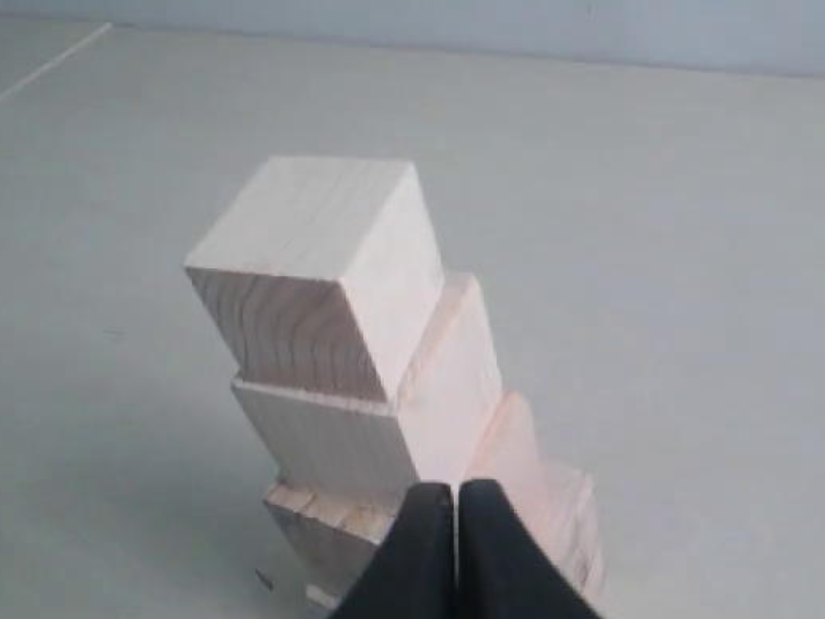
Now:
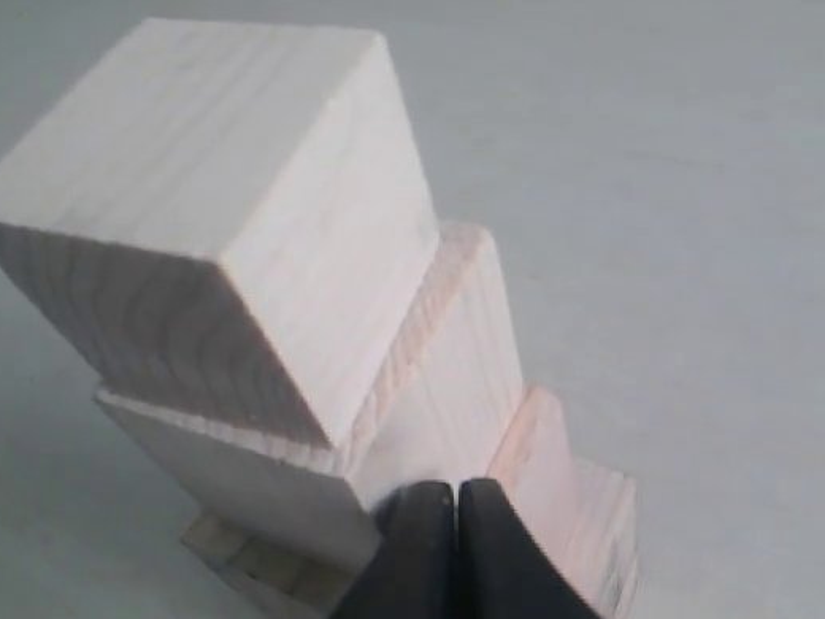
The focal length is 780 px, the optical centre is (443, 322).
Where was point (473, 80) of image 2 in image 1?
[460, 175]
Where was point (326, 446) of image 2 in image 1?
[383, 401]
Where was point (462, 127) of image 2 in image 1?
[451, 214]
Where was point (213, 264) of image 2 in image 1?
[337, 283]
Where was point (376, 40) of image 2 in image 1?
[409, 167]
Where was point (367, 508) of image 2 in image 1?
[407, 443]
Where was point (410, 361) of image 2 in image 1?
[430, 354]
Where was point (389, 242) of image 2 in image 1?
[417, 281]
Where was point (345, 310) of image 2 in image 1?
[394, 318]
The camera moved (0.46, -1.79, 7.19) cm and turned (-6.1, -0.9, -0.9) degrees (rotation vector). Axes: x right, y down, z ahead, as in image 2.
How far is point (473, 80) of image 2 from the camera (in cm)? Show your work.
Same point in image 1: (460, 175)
Lens distortion: small
Without the rotation = (460, 175) rotated by (6.1, 0.9, 0.9) degrees = (476, 87)
Parallax in y = 87 - 80 = 7 px, too small to triangulate
Estimated depth ≈ 48.4 cm
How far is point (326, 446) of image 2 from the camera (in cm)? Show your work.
Same point in image 1: (383, 401)
Lens distortion: small
Without the rotation = (383, 401) rotated by (6.1, 0.9, 0.9) degrees = (395, 317)
Parallax in y = 317 - 446 = -129 px
Pixels from centre = 317 - 322 = -5 px
Depth = (focal length × move down - pixels from centre × move ahead) / parallax = (780 × (-1.79) - (-5) × 7.19) / (-129) = (-1396.2 - (-35.95)) / (-129) = -1360.25 / (-129) = 10.5 cm
